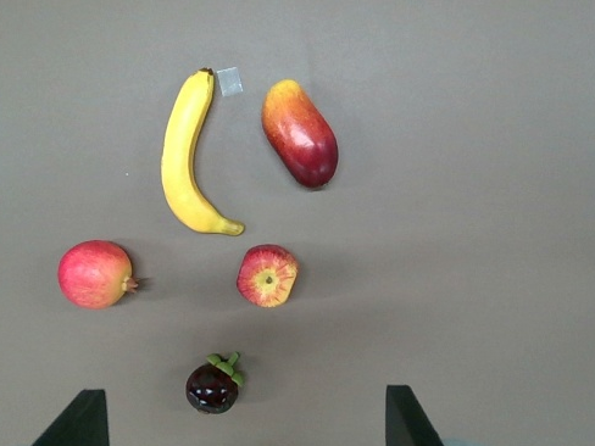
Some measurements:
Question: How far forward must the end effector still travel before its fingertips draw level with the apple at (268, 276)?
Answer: 34.5 cm.

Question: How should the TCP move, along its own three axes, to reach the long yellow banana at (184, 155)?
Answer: Left: 9.5 cm, up: 10.1 cm and forward: 36.8 cm.

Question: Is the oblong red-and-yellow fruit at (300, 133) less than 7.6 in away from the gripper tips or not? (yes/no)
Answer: No.

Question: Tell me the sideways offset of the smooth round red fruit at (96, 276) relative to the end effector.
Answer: Left: 18.8 cm.

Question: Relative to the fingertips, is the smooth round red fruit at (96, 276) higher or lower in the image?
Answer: Higher.

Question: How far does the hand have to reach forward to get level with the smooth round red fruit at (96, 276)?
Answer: 34.5 cm.

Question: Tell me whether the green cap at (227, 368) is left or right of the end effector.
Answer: Left.

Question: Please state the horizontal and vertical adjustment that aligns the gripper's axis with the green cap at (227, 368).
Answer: Left: 5.1 cm and down: 14.6 cm.

